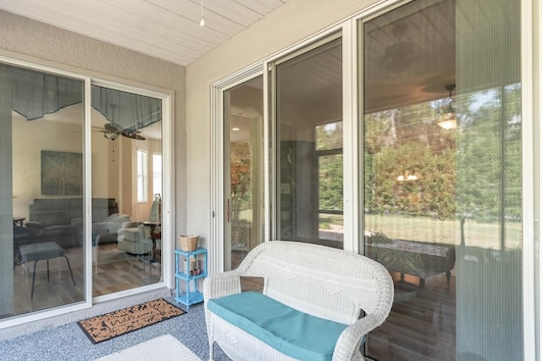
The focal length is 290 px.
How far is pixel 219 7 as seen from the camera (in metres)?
2.61

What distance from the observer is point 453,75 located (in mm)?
1701

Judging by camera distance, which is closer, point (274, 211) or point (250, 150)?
point (274, 211)

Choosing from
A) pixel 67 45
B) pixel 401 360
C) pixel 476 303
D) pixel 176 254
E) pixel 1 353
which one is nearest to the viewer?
pixel 476 303

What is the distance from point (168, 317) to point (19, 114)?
246 cm

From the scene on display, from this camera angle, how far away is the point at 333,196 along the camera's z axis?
2.27 m

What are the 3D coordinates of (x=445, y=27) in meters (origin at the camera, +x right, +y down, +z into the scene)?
(0.99, -0.88, 1.75)

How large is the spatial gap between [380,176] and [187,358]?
1.60 metres

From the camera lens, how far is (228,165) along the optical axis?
3.53 meters

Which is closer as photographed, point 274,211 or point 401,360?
point 401,360

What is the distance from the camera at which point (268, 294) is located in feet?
7.69

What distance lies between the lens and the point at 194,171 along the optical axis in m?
3.71

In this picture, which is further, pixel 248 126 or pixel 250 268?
pixel 248 126

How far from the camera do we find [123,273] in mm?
3377

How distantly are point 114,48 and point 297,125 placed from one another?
7.68 ft

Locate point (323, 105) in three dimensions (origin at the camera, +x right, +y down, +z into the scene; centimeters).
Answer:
(41, -59, 235)

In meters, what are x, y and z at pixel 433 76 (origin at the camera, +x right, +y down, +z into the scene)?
(0.94, -0.60, 1.78)

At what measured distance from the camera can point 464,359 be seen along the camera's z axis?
1.66 meters

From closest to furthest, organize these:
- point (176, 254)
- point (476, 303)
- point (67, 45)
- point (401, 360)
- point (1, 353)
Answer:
1. point (476, 303)
2. point (401, 360)
3. point (1, 353)
4. point (67, 45)
5. point (176, 254)

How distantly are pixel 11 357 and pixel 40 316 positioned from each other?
0.51 metres

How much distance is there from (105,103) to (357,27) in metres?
2.71

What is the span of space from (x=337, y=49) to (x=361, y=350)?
7.14 ft

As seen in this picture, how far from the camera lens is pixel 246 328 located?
1819mm
